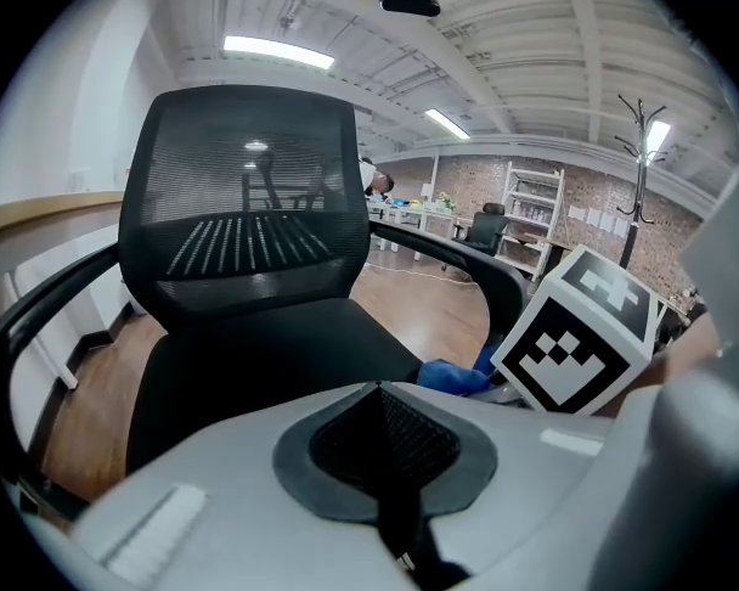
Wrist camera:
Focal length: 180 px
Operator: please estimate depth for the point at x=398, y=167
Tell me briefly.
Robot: The depth is 4830 millimetres.
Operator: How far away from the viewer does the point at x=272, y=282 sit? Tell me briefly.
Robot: 364 millimetres from the camera.
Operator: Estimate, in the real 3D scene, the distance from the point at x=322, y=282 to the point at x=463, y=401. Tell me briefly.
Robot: Approximately 391 millimetres.
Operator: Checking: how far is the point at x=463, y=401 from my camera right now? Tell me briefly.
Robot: Looks like 77 millimetres.
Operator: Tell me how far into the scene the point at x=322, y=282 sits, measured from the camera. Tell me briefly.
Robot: It's 426 millimetres away.
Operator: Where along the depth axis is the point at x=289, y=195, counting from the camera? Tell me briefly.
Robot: Looks like 320 millimetres.
